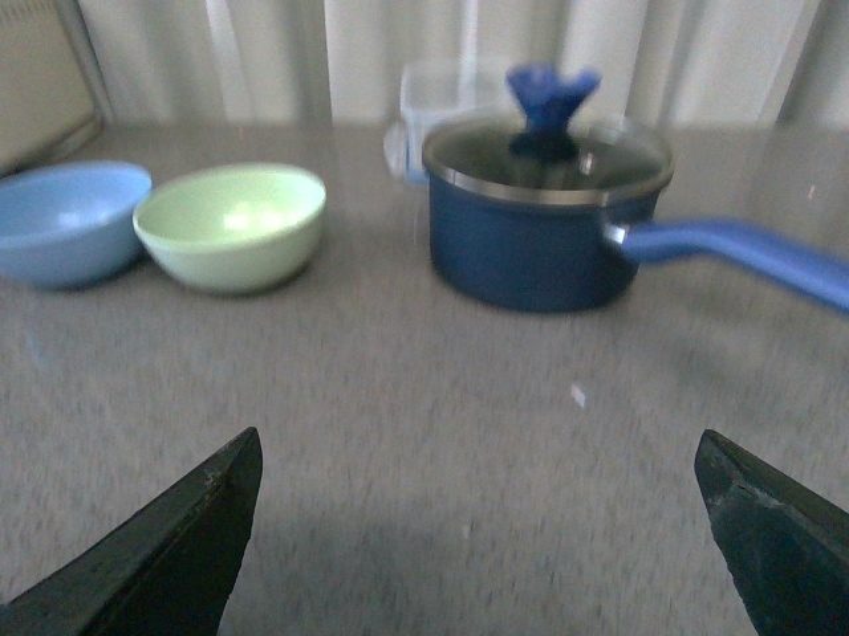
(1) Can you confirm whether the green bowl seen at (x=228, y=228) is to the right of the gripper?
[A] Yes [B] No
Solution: [B]
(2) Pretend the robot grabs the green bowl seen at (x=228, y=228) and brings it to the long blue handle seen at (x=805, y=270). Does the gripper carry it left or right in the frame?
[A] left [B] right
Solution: [B]
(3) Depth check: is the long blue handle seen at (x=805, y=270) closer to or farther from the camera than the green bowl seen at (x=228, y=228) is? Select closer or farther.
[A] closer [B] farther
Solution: [A]
